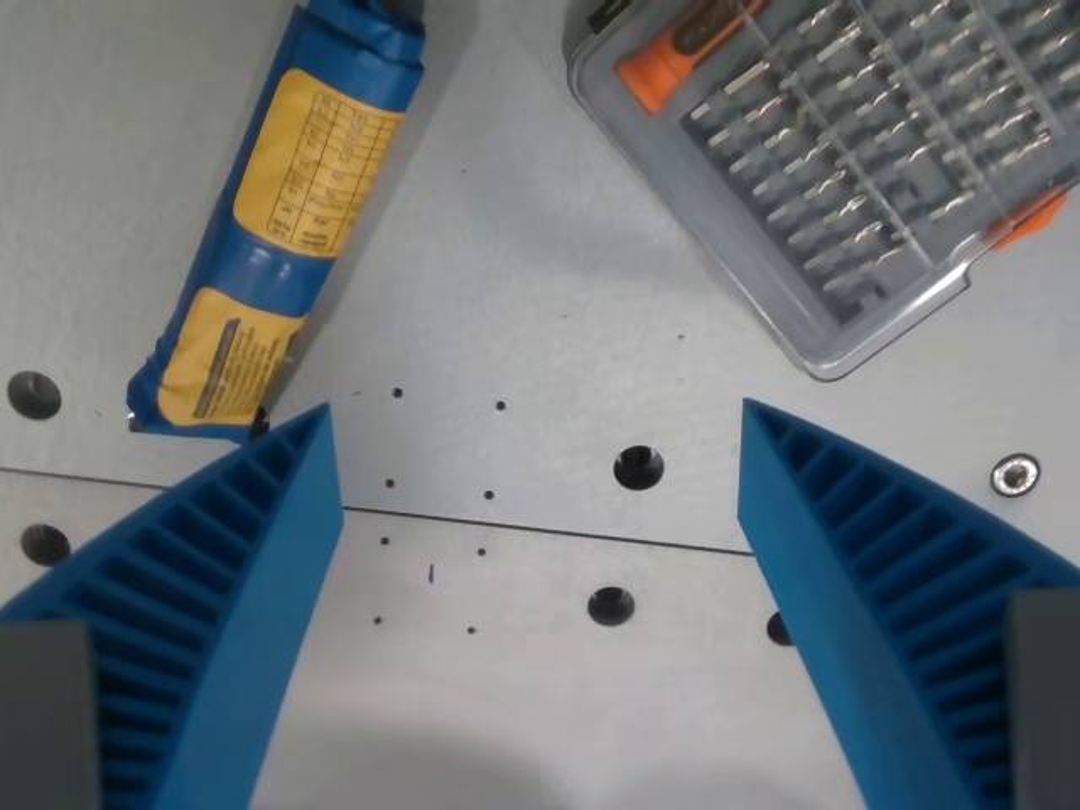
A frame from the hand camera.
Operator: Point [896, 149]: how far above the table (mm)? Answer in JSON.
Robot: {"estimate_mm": 16}
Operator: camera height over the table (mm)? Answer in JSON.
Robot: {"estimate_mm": 324}
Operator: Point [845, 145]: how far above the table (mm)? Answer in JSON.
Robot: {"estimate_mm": 16}
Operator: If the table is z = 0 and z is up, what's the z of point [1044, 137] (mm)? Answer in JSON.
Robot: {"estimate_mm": 17}
